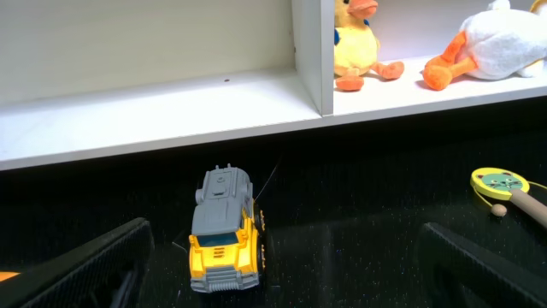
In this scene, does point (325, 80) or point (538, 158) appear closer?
point (325, 80)

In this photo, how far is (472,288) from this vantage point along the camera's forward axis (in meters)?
0.063

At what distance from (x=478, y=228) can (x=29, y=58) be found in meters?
0.645

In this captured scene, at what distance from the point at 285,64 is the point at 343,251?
318mm

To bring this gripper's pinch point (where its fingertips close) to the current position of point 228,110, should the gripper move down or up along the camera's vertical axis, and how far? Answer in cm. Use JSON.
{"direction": "up", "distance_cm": 8.9}

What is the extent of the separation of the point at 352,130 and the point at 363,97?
0.137m

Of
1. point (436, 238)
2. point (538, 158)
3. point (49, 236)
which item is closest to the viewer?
point (436, 238)

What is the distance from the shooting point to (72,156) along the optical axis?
0.301m

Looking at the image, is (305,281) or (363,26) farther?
(363,26)

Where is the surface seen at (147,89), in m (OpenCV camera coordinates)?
(-0.193, -0.105, 0.444)

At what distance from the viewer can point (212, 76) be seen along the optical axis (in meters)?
0.460

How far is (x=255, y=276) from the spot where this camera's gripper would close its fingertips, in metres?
0.140

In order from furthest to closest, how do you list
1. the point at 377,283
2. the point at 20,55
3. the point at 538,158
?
the point at 20,55 > the point at 538,158 > the point at 377,283

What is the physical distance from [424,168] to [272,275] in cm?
24.5

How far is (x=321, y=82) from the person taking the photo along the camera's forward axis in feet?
0.936

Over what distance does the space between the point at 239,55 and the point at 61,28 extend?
10.59 inches

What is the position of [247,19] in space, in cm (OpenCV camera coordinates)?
(-3.1, -20.8, 42.5)

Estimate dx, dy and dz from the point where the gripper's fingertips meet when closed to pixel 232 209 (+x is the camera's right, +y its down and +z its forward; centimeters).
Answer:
(-3.0, 1.0, 13.7)

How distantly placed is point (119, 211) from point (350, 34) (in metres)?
0.366

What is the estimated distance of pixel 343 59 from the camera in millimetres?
346

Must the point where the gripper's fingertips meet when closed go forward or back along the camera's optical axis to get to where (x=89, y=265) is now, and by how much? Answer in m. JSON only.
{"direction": "back", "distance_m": 0.026}

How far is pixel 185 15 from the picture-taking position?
415mm

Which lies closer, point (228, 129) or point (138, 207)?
point (228, 129)

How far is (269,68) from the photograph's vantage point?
1.514 ft

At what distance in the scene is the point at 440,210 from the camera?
29.8 cm

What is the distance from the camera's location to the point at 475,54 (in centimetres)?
30.6

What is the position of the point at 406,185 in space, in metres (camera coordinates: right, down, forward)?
(0.169, 0.037, 0.336)
